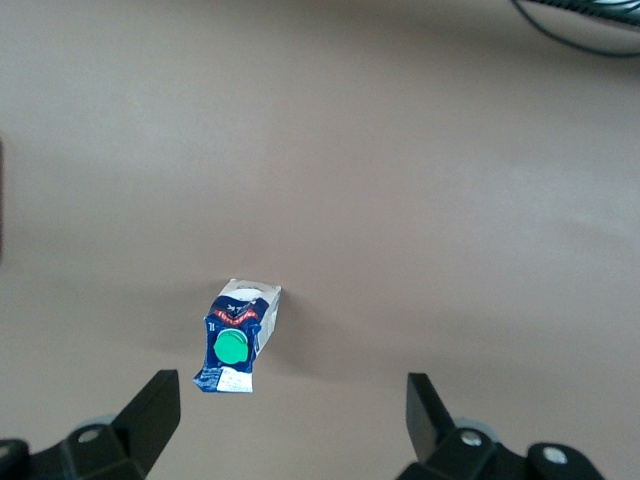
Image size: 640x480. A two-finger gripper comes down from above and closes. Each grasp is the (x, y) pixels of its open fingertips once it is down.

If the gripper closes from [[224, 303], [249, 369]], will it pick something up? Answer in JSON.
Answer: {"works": false, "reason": "finger_hits_object"}

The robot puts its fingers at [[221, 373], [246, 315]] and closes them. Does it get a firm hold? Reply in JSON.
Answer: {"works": false, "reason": "too_narrow"}

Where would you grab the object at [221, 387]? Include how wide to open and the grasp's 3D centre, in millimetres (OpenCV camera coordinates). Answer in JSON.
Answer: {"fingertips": [[201, 342], [266, 347]], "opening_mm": 70, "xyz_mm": [-94, 110, 412]}

